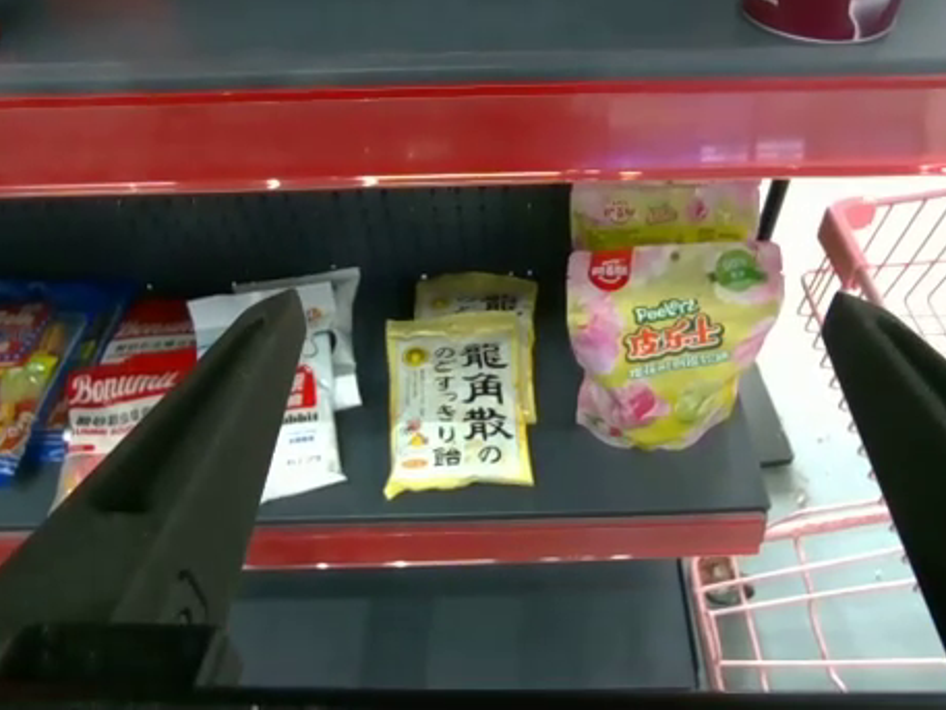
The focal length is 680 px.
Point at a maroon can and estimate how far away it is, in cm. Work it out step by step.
Location: (812, 3)
Edges: (744, 4), (899, 4)
Size in pixels = 899 - 744 = 155 px
Physical size ≈ 7.3 cm
Distance = focal length * physical size / size in pixels = 680 * 7.3 / 155 = 32.0 cm
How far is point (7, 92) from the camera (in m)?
0.29
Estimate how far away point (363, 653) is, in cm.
92.0
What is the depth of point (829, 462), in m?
1.28
